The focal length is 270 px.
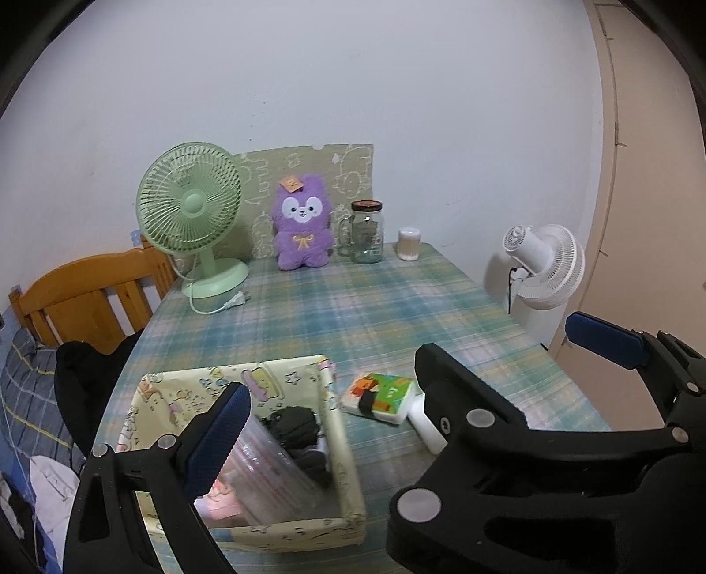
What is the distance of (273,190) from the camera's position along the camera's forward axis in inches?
24.01

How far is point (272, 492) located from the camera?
0.165 metres

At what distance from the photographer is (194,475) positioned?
6.1cm

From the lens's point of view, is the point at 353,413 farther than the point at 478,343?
No

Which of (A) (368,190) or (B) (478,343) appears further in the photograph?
(A) (368,190)

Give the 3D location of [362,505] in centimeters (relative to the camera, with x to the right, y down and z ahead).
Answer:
(0.4, 11.9, 13.4)

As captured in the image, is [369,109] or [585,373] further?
[585,373]

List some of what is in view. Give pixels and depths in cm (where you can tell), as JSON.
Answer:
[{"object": "clear plastic pack", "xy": [269, 468]}, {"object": "green desk fan", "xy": [194, 212], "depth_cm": 39.8}, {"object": "green-and-orange tissue pack", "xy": [380, 395], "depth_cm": 28.2}, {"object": "purple plush toy", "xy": [302, 223], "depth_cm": 57.8}, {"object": "glass jar mug", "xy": [366, 232]}, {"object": "yellow patterned fabric box", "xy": [340, 446], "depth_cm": 17.0}]

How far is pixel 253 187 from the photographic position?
0.591 meters

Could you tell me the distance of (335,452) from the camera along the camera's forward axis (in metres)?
0.173

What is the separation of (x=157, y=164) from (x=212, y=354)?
344 mm

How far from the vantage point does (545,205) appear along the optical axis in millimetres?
798

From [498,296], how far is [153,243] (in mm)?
1115

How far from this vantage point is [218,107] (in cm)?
45.1

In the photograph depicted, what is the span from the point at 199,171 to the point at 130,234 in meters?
0.383

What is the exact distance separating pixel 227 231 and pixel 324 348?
31.5 centimetres

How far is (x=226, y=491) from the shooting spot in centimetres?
16.1

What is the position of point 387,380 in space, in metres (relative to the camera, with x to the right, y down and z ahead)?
(0.035, 0.081, 0.299)
